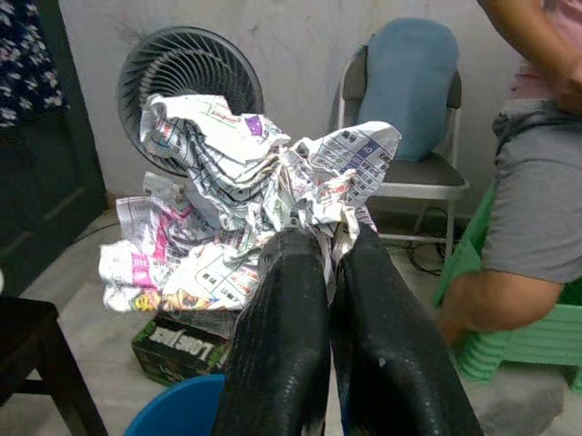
Q: Depth to pixel (354, 82), please. [centimeters] Round it. Reply in plain English.
A: The photo places pixel (354, 82) at a depth of 120 cm.
Q: Pixel (380, 252) — depth? [centimeters] Round it. Reply in plain English.
A: In this image, the depth of pixel (380, 252) is roughly 7 cm.
Q: How far into the scene is pixel (50, 272), counting from the camera? [centimeters] Round it. Reply in plain English.
A: Pixel (50, 272) has a depth from the camera of 116 cm.
Q: How far does the camera sit from pixel (513, 89)? [centimeters] Round it. Reply in plain English.
A: In this image, the depth of pixel (513, 89) is roughly 81 cm.
Q: How far does pixel (205, 272) lie from the point of view of this shot? [centimeters] Round it. Reply in plain English.
A: From the viewpoint of this photo, pixel (205, 272) is 11 cm away.
Q: Depth of pixel (46, 104) from the viewer? [centimeters] Round it. Reply in plain English.
A: The distance from the camera to pixel (46, 104) is 106 cm.
Q: What is the depth value of pixel (85, 397)? [centimeters] Round it. Reply in plain English.
A: Pixel (85, 397) lies at roughly 67 cm from the camera.
Q: Taking depth into account, what's the distance between pixel (50, 272) and pixel (513, 89)? [centimeters] Round it. Reply in plain English.
A: Pixel (50, 272) and pixel (513, 89) are 139 cm apart.
